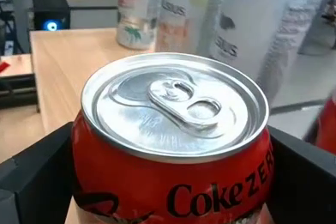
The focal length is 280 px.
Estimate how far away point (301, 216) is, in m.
0.07
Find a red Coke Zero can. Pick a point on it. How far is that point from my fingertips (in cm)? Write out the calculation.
Where the fingertips would meet: pixel (171, 136), depth: about 10.9 cm
Red Coke Zero can: pixel (171, 160), depth: about 6.5 cm
Forward = object depth - fingertip depth = 6.5 - 10.9 = -4.4 cm
Right of the fingertips: about -0.4 cm
Down from the fingertips: about -0.2 cm
Distance = sqrt(forward^2 + right^2 + down^2) = sqrt((-4.4)^2 + (-0.4)^2 + (-0.2)^2) = 4.4 cm
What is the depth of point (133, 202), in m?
0.07
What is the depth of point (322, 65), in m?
2.69
